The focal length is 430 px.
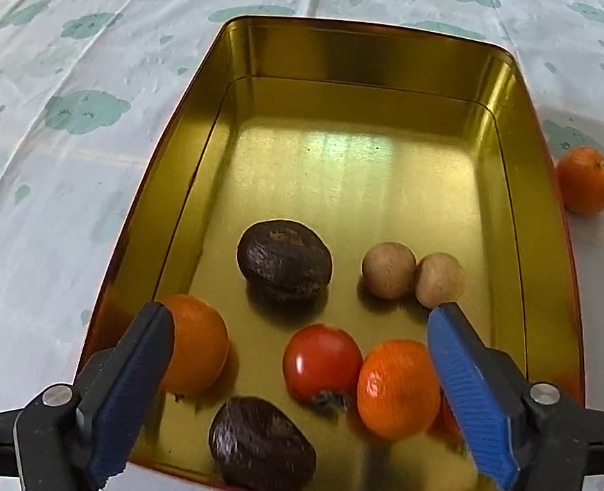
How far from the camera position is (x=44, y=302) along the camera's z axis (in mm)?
190

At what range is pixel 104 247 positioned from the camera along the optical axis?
0.206m

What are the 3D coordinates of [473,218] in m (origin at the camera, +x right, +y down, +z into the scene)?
(0.091, -0.013, 0.214)

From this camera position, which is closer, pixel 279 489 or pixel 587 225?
pixel 279 489

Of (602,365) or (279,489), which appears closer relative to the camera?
(279,489)

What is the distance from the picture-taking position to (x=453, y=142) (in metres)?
0.240

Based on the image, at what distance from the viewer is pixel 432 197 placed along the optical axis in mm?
221

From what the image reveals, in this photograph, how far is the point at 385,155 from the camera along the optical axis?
0.235 m

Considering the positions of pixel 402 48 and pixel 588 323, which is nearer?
pixel 588 323

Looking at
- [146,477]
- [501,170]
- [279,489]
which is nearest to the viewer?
[279,489]

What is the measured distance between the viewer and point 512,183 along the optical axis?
0.216 m

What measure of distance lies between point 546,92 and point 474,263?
0.169 meters

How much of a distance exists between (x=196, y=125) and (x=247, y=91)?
2.50 inches

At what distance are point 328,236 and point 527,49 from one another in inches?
9.88

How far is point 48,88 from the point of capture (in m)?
0.272

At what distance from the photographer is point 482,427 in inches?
3.07

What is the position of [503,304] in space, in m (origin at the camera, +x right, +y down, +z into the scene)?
(0.097, 0.031, 0.190)

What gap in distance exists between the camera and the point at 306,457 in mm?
134

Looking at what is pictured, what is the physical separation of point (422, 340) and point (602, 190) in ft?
0.433

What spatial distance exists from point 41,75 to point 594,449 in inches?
15.32

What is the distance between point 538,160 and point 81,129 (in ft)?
0.893

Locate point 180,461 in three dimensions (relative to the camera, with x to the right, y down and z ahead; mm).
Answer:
(-49, 91, 157)

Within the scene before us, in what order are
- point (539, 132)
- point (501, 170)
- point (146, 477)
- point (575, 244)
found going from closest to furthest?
1. point (146, 477)
2. point (539, 132)
3. point (575, 244)
4. point (501, 170)
